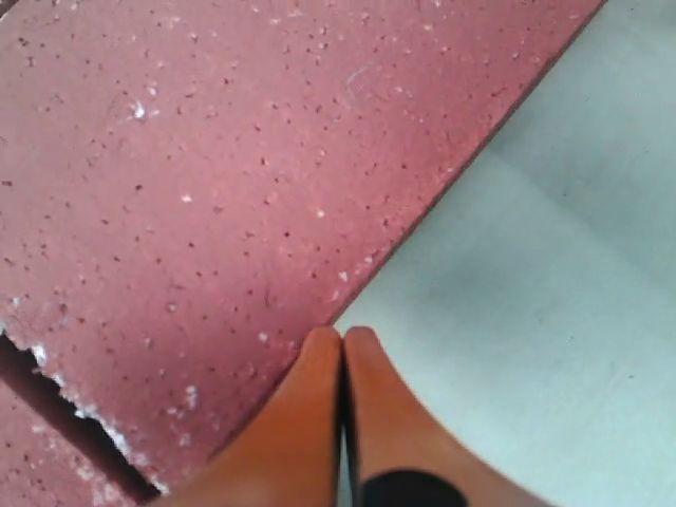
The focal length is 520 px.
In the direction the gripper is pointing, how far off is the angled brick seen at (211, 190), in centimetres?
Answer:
2.4
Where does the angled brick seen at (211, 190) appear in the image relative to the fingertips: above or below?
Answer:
above
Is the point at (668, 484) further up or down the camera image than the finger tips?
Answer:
down
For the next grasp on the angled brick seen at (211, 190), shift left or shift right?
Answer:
left
